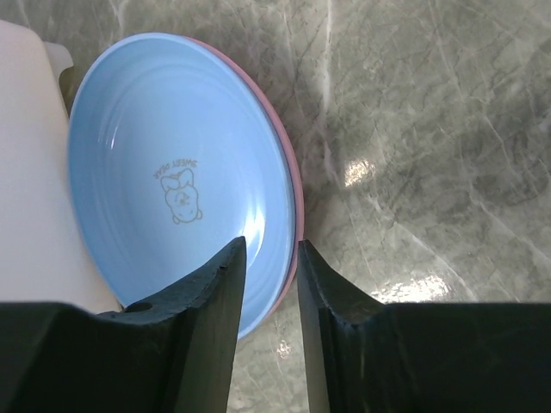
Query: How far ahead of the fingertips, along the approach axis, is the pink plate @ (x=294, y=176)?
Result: 46 millimetres
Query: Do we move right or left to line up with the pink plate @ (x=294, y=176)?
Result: Right
